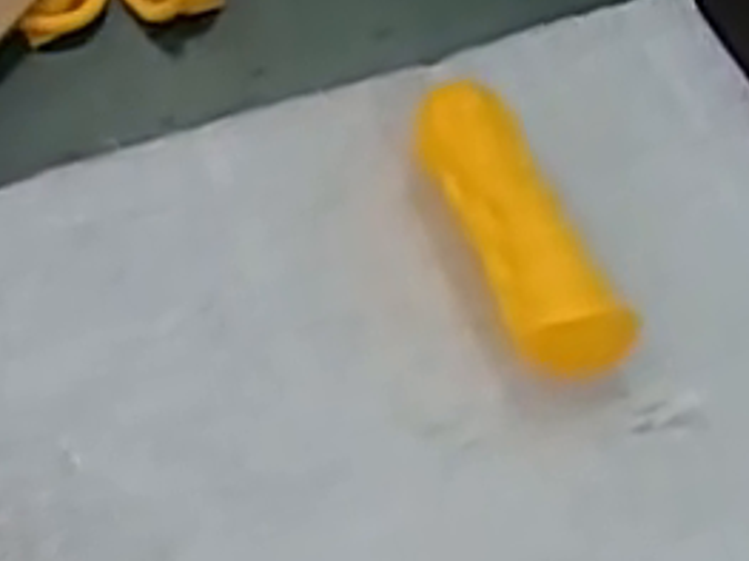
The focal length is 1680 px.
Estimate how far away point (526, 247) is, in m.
0.261
